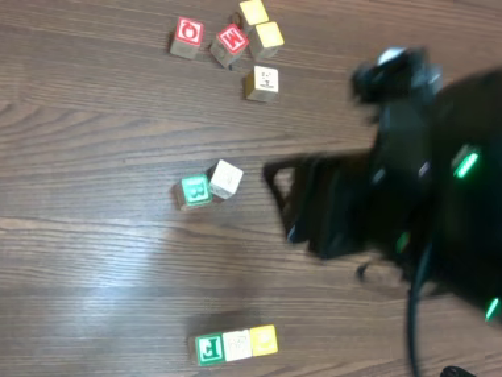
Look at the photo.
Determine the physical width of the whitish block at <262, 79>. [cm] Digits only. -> 4
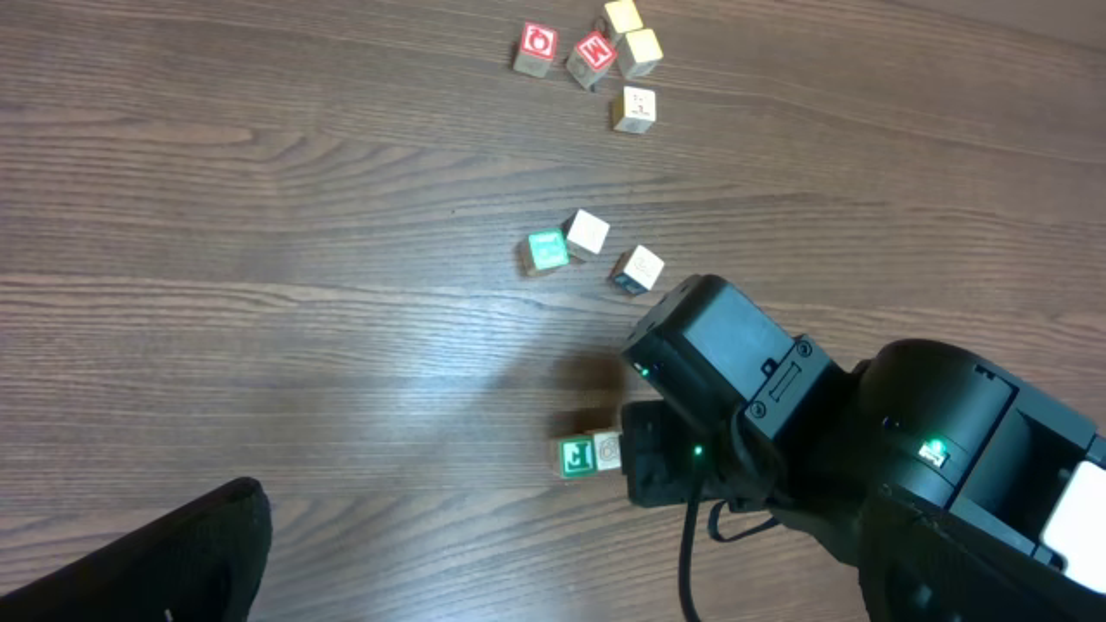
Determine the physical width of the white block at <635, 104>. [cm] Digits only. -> 4
